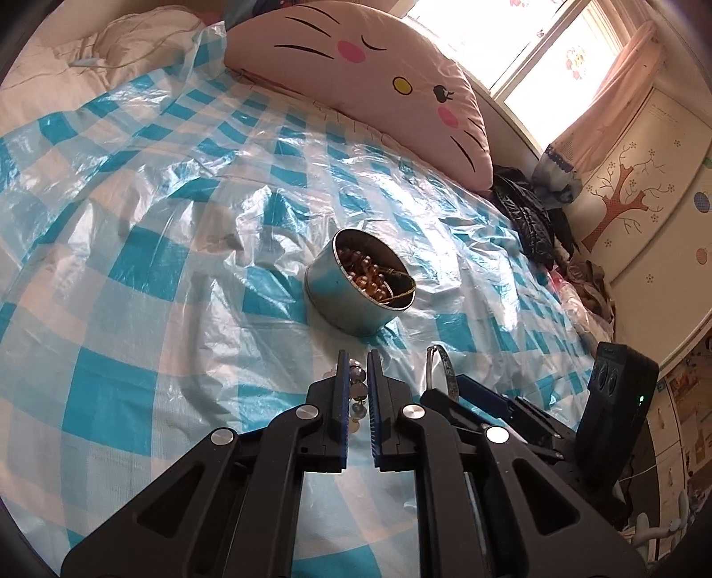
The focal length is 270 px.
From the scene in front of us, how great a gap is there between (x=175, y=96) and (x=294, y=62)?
1.384ft

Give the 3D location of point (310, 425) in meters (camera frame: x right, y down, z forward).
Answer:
(-0.012, 0.038, 0.071)

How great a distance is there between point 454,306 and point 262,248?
0.248 meters

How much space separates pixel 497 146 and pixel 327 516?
144.9 centimetres

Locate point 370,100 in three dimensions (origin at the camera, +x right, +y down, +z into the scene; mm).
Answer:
(52, -582, 698)

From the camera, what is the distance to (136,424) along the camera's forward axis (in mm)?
100

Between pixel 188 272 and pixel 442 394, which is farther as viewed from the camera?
pixel 188 272

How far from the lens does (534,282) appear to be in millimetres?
760

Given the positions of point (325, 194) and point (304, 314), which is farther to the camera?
point (325, 194)

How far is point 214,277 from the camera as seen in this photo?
0.194 m

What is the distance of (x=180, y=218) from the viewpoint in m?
0.204

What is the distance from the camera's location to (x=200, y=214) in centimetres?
22.0

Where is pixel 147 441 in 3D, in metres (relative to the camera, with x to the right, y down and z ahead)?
(-0.109, 0.080, 0.097)

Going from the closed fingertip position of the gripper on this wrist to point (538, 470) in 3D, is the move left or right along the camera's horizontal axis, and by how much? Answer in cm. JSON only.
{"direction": "right", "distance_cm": 4.6}

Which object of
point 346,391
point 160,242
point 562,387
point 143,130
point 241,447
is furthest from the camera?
point 562,387

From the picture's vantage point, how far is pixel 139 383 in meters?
0.117

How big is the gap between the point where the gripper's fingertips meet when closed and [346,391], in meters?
0.039

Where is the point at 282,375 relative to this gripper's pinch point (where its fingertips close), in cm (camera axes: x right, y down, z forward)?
(-4.9, 2.4, 4.8)

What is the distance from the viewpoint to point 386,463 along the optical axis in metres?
0.063

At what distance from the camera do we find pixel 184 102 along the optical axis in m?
0.338

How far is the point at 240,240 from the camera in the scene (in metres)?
0.230

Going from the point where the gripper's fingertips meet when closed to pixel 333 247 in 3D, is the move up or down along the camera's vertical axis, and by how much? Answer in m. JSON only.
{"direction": "up", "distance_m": 0.071}

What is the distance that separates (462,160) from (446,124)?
0.480ft

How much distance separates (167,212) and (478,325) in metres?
0.393

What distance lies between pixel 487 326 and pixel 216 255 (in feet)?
1.153

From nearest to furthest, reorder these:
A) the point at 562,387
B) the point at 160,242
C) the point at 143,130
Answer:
the point at 160,242, the point at 143,130, the point at 562,387

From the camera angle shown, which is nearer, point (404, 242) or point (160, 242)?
point (160, 242)
